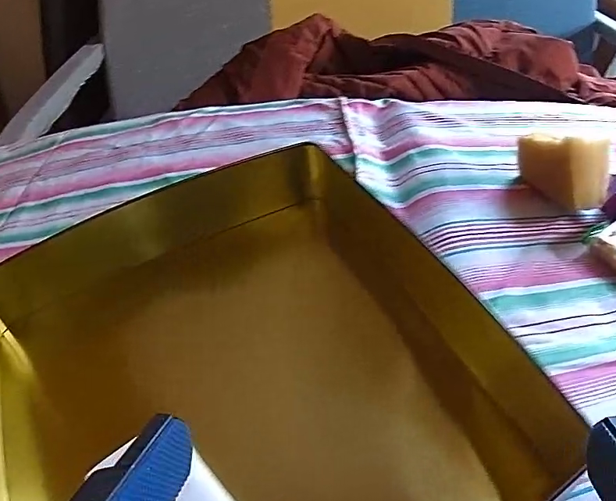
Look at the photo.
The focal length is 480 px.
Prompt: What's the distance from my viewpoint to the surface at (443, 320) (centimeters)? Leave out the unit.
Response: 25.5

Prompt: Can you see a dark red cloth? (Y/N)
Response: Y.

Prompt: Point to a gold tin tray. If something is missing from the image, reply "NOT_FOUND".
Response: (251, 215)

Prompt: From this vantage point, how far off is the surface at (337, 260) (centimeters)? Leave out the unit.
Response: 32.3

